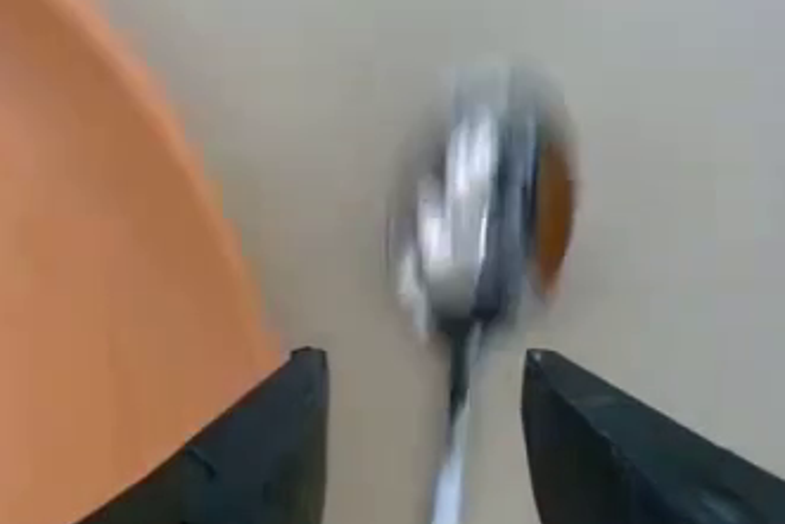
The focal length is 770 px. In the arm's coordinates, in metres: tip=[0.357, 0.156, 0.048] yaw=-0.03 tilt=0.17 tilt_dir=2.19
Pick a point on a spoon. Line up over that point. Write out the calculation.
Spoon: pixel (482, 219)
Spot straight below the gripper: (449, 286)
Offset right in the picture ~ 0.008 m
Offset up in the picture ~ 0.015 m
Picture right, in the arm's axes = (cos(yaw), sin(yaw)) = (cos(-0.03), sin(-0.03)) = (1.000, -0.030)
Picture up, in the arm's axes = (-sin(yaw), cos(yaw)) = (0.030, 1.000)
Move = offset right * picture right + offset up * picture up = 0.008 * (1.000, -0.030) + 0.015 * (0.030, 1.000) = (0.008, 0.015) m
Target = tip + move = (0.357, 0.156) + (0.008, 0.015) = (0.365, 0.171) m
Length of the move = sqrt(0.008**2 + 0.015**2) = 0.017 m
Lined up already (within 0.02 m)? 0.017 < 0.02, so yes
